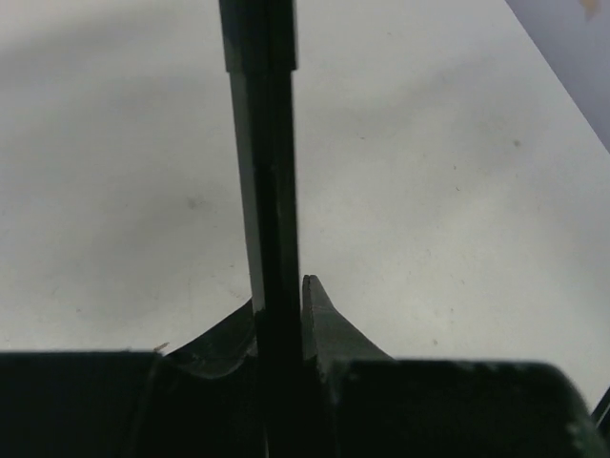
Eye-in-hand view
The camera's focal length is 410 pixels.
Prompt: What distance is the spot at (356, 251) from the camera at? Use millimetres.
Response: 433 millimetres

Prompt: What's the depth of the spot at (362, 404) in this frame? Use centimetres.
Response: 3.1 centimetres

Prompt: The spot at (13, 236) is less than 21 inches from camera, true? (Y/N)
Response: Y

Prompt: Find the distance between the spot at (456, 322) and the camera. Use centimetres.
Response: 45.2 centimetres

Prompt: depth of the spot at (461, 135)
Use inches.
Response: 21.5 inches

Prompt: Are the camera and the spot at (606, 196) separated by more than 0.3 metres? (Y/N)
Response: Y

